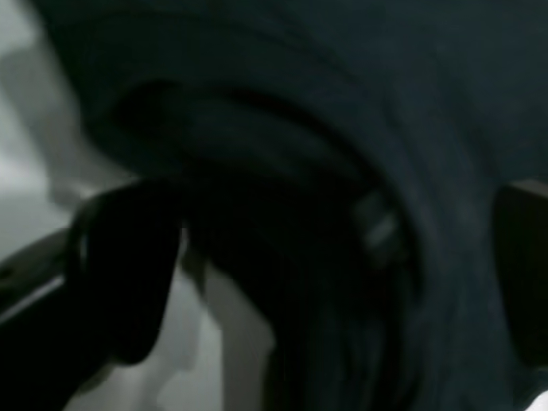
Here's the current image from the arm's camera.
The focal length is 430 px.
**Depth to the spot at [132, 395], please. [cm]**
13.7 cm.

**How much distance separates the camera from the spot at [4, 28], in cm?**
14.5 cm.

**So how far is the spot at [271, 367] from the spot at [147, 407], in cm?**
4.0 cm.

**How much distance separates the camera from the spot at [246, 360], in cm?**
13.6 cm.

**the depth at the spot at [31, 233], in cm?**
13.8 cm.

